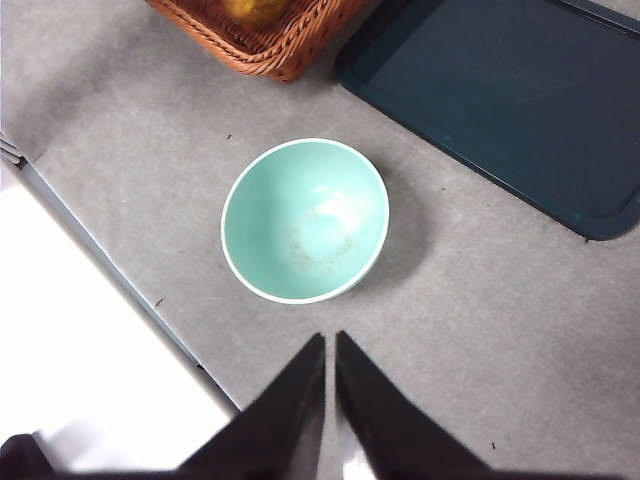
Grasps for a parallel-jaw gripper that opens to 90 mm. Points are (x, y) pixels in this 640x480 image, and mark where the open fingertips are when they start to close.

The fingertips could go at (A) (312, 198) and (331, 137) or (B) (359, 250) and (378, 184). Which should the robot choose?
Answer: A

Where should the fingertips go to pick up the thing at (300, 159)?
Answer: [[331, 242], [331, 330]]

